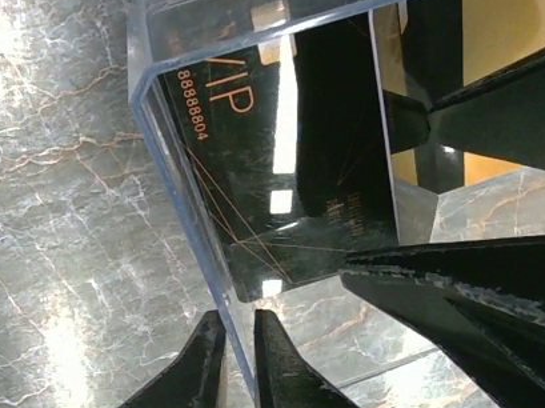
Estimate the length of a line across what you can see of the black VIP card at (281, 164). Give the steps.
Physical span ≈ 4.7 cm
Opposite edges: (201, 188), (383, 134)
Span in the image = √((383 − 201)² + (188 − 134)²) = 190 px
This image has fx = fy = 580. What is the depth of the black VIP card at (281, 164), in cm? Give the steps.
Depth = focal length × physical span ÷ span in the image = 580 × 4.7 ÷ 190 = 14.3 cm
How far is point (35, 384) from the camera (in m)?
0.215
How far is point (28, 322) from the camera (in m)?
0.196
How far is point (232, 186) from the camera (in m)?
0.145
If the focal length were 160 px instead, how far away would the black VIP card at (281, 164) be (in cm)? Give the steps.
Depth = focal length × physical span ÷ span in the image = 160 × 4.7 ÷ 190 = 4.0 cm
